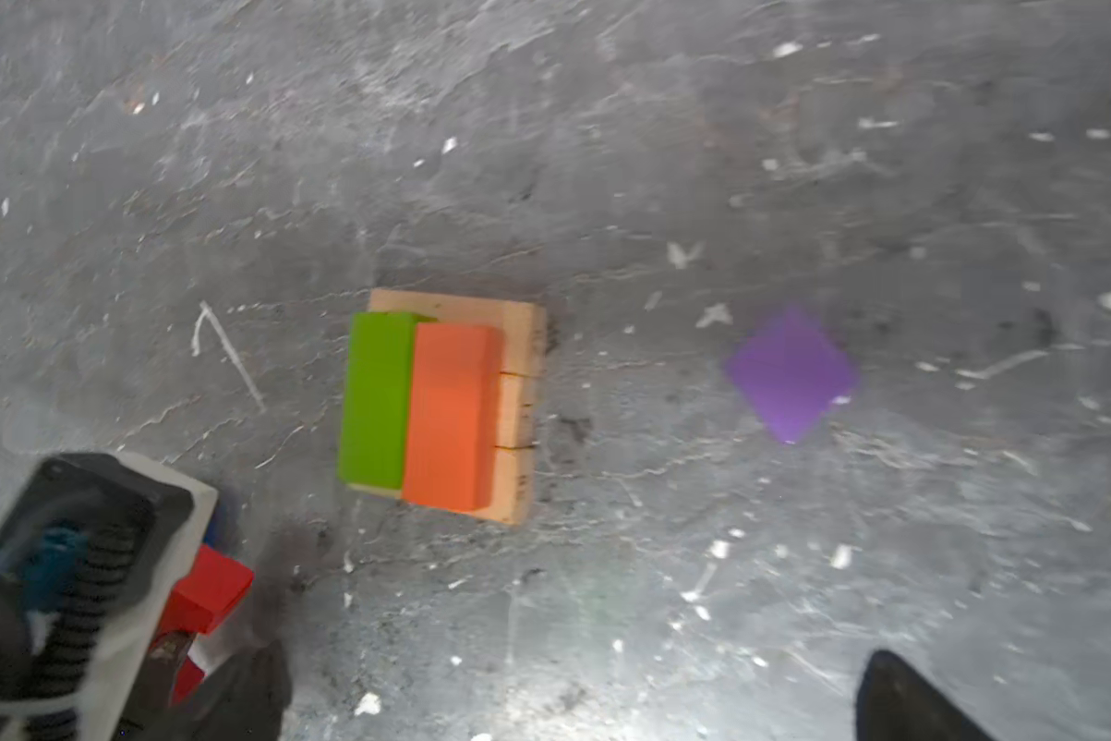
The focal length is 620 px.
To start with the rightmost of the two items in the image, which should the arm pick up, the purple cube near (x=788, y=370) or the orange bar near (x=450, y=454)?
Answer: the purple cube
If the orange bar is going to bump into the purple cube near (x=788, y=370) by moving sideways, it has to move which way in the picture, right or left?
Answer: right
